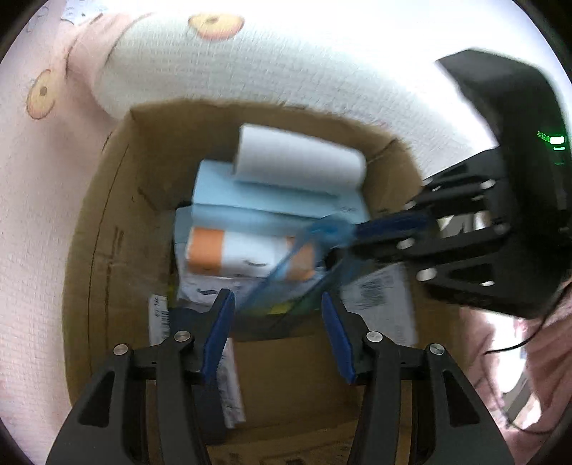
> How much distance separates the camera from the cardboard box at 118,222 (centimetres)?
The camera is separated from the cardboard box at 118,222 by 12 centimetres.
> The cardboard box at 118,222 from the spot at pixel 378,289, distance (centimetres)?
The vector from the cardboard box at 118,222 to the spot at pixel 378,289 has a length of 21 centimetres.
> What depth would a depth sensor at the camera report for the spot at pixel 154,245 (centimetres)?
The depth of the spot at pixel 154,245 is 17 centimetres.
> How much extra depth does the spot at pixel 378,289 have over the spot at pixel 131,326 (centimetres)?
Behind the spot at pixel 131,326, at a greater camera distance, sits the spot at pixel 378,289, by 5 centimetres.
> Along the viewing direction, how far away is the spot at pixel 347,73 (centimetres)?
Seen from the camera, the spot at pixel 347,73 lies at a depth of 17 centimetres.
> Please determine how far apart the spot at pixel 131,326 and the spot at pixel 347,73 are. Use centimetres.
The 3D distance between the spot at pixel 131,326 and the spot at pixel 347,73 comes to 30 centimetres.
> Where along the depth axis is the spot at pixel 334,385, counting from the camera (centimetres)?
Measured from the camera, the spot at pixel 334,385 is 22 centimetres away.
> What's the camera's distance to the spot at pixel 299,373 (centimetres)?
The distance between the lens and the spot at pixel 299,373 is 22 centimetres.
